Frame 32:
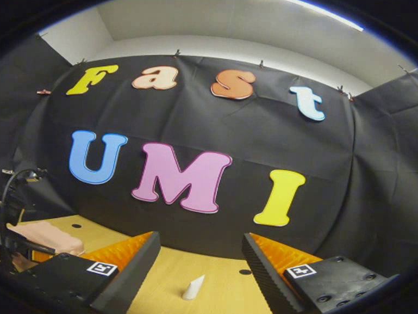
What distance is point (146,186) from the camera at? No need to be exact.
0.67 m

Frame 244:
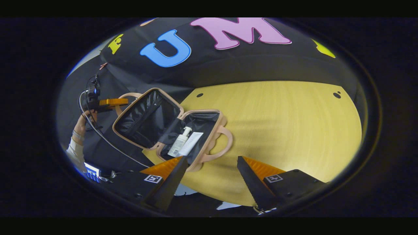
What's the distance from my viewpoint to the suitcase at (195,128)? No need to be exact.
0.47 m

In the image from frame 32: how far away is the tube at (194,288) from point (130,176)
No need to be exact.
0.59 m

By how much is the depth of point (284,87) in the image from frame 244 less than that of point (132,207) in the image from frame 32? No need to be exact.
0.30 m

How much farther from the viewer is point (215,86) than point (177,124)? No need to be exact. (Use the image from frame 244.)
0.18 m

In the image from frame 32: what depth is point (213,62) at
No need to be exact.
0.78 m

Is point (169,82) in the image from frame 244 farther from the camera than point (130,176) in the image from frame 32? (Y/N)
N

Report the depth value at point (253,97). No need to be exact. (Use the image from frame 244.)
0.44 m

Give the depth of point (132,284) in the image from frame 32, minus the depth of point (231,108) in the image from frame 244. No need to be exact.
-0.41 m

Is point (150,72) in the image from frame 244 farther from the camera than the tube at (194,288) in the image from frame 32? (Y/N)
Y

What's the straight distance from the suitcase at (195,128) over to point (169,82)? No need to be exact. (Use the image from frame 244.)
0.43 m

